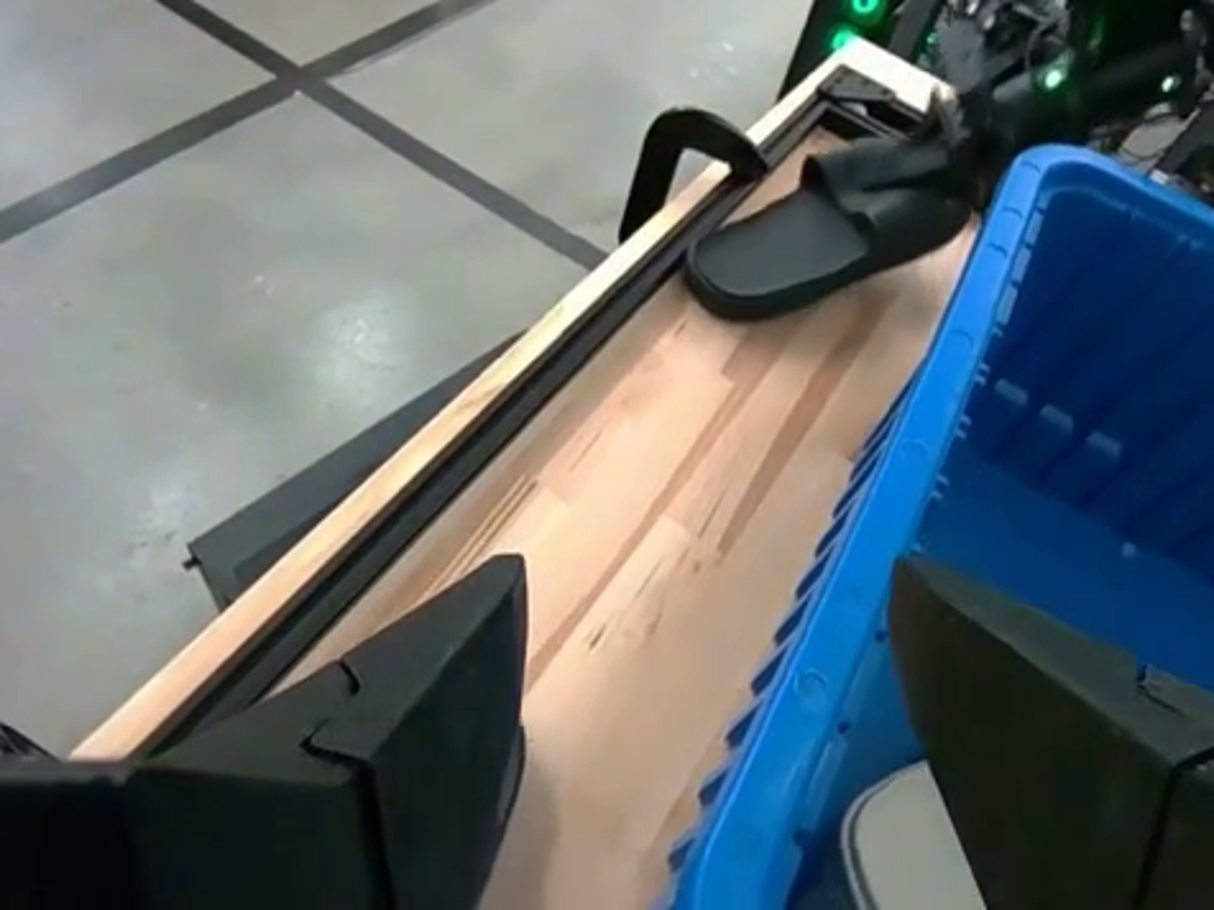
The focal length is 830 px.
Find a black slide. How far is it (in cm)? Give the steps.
Pixel: (862, 218)
Edges: (688, 284), (931, 178)
Size in the image = √((931 − 688)² + (284 − 178)²) = 265 px
Actual size ≈ 19.2 cm
Distance = focal length × actual size ÷ size in the image = 830 × 19.2 ÷ 265 = 60.1 cm
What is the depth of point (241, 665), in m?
0.374
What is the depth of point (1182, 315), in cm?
43.6
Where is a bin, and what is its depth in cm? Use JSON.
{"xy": [1164, 448], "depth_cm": 49.2}
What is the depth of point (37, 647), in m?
1.201
